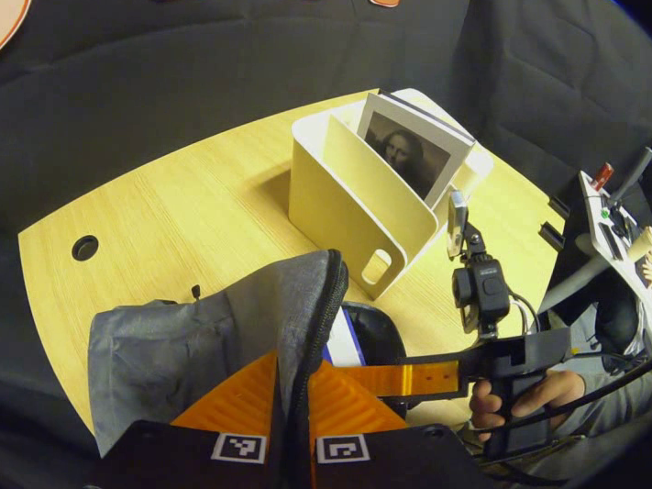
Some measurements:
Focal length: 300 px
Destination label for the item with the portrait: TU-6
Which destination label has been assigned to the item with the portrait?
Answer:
The item with the portrait has been assigned the destination label TU-6.
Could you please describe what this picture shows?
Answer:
A gripper with orange fingers holds the edge of a grey fabric bag over a light wooden table, on which stands a cream divided holder containing an item with a portrait on its front, while a person's hand holds another device on the right.
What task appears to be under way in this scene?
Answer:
The grey bag appears to be held open by its edge, possibly so that items can be packed into it or taken out of it.
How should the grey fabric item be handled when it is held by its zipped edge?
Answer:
It should be gripped firmly but gently along the edge so that the fabric and the zip are not strained.
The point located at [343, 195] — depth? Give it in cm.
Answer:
34.7
